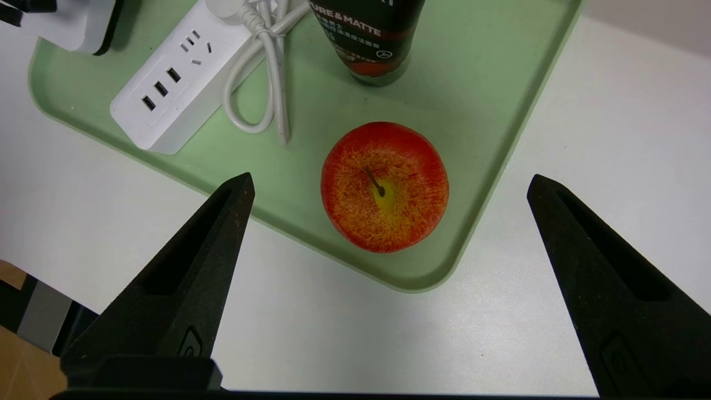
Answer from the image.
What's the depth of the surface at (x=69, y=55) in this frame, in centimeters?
30.4

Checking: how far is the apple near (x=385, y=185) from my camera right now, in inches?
8.1

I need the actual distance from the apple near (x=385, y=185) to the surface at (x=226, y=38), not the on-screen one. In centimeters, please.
15.6

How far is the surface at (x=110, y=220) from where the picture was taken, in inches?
12.1

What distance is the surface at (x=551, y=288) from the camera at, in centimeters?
25.2

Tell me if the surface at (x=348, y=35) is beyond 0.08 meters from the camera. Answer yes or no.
yes

